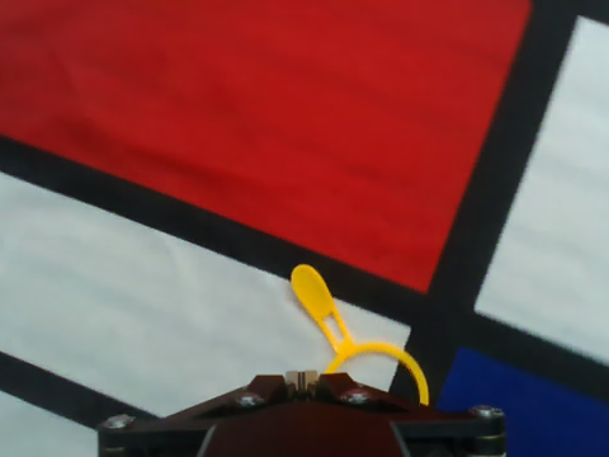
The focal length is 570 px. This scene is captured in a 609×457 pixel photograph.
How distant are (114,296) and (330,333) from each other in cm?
12.3

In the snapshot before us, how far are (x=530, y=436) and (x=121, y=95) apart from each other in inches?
11.45

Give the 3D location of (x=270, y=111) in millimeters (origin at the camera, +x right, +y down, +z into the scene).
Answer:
(-19, -65, 317)

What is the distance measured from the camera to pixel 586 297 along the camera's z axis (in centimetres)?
30.5

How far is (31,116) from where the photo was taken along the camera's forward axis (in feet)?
1.075

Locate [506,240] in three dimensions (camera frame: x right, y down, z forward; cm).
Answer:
(10.9, 0.6, 30.8)

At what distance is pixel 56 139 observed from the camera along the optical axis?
0.327 meters

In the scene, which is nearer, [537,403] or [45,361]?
[537,403]

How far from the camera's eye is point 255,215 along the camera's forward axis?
0.318m

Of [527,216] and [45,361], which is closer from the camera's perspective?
[527,216]

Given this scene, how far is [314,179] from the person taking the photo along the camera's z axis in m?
0.316

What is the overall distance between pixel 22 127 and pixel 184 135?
9.3cm

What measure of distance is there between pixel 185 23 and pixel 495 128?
7.09 inches

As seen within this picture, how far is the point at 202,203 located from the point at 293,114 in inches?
2.79

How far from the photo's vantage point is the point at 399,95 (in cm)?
31.2

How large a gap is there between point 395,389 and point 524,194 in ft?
0.413

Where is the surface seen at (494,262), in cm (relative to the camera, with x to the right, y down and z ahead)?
(10.2, 1.8, 30.8)

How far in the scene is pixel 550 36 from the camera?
0.306 m

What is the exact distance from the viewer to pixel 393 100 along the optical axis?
0.312m

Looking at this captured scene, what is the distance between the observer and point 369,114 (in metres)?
0.313
